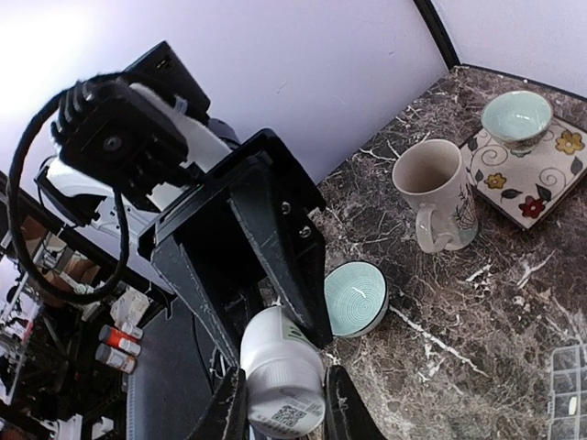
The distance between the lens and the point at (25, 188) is 55.9 centimetres.
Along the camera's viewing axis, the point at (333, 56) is 62.5 centimetres out.
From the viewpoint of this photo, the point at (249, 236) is 13.1 centimetres away.
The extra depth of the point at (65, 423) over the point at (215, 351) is 9.0 centimetres.
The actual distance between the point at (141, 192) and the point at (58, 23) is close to 61.8 centimetres.
